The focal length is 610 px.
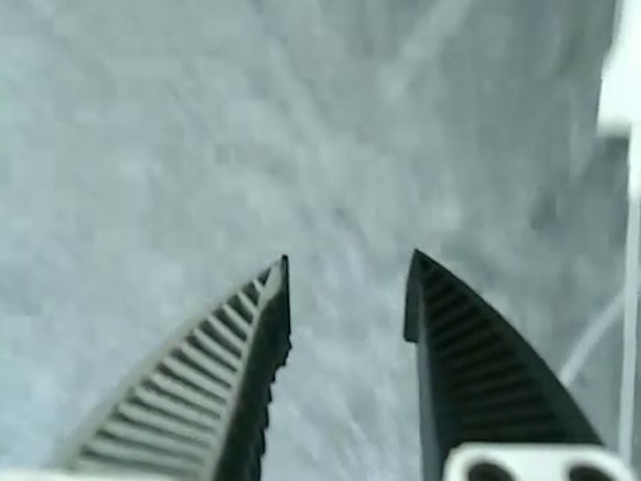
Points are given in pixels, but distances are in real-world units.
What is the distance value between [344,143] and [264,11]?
0.042m

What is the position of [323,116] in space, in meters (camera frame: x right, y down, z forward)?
(0.001, -0.036, 0.172)

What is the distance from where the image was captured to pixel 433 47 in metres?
0.163

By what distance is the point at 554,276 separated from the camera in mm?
180

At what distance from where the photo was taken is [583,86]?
0.162 metres

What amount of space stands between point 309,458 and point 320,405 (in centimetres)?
2.1

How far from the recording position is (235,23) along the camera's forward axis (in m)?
0.166

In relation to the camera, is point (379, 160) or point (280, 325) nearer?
point (280, 325)

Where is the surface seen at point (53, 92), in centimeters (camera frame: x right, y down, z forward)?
(-7.7, -4.3, 17.8)

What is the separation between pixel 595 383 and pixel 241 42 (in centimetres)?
14.9

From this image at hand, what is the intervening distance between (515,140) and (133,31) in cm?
11.1

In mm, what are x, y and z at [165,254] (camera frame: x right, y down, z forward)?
(-48, 4, 191)

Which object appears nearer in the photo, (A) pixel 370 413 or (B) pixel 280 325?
(B) pixel 280 325

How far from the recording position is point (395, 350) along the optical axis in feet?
0.633

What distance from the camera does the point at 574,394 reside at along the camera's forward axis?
191mm

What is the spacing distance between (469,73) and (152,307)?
121 millimetres

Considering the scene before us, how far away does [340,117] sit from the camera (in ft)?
0.565

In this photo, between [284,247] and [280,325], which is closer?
[280,325]

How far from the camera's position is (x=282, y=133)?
175mm

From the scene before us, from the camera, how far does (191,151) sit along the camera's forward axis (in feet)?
0.590

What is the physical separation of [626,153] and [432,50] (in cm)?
6.3
